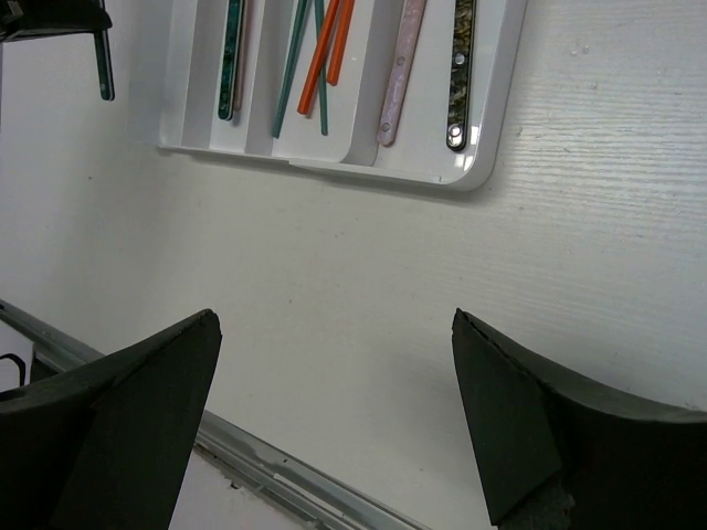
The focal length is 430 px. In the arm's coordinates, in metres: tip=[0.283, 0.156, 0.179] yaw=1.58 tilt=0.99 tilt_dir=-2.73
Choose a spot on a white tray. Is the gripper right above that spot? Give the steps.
White tray: at (175, 72)
Spot straight below the gripper: (471, 295)
Offset right in the picture: about -0.297 m
Offset up in the picture: about 0.212 m
Picture right, in the arm's axes = (cos(yaw), sin(yaw)) = (cos(1.58), sin(1.58)) = (-0.009, 1.000)
Picture up, in the arm's axes = (-sin(yaw), cos(yaw)) = (-1.000, -0.009)
Move = offset right * picture right + offset up * picture up = -0.297 * (-0.009, 1.000) + 0.212 * (-1.000, -0.009) = (-0.209, -0.299) m
Goal = tip + move = (0.283, 0.156) + (-0.209, -0.299) = (0.074, -0.143) m
Distance to move = sqrt((-0.209)^2 + (-0.299)^2) = 0.365 m
Lined up (within 0.02 m)? 0.365 >= 0.02, so no
